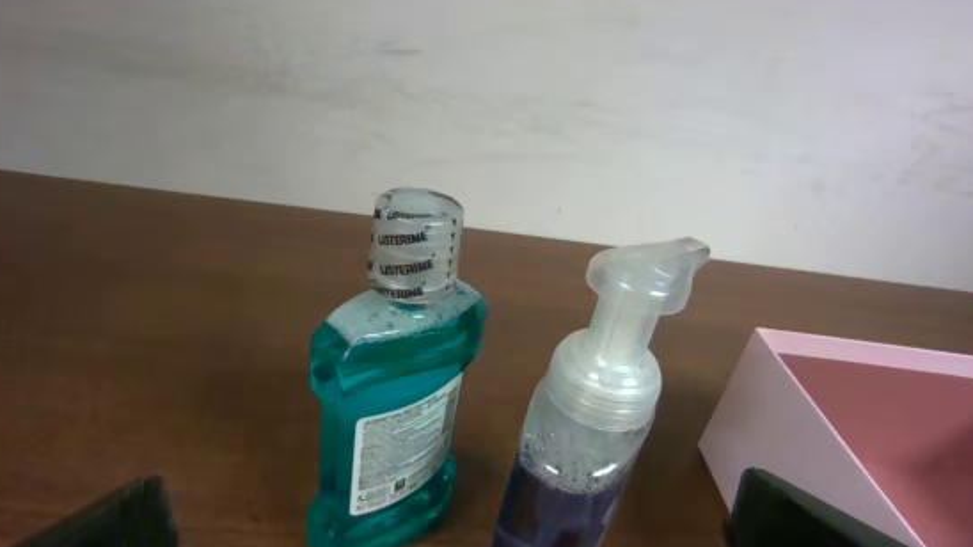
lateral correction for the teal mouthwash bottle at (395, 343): left: 0.9 in
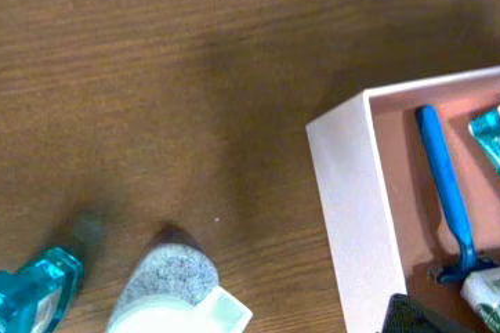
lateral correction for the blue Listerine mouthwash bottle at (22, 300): left: 2.6 in
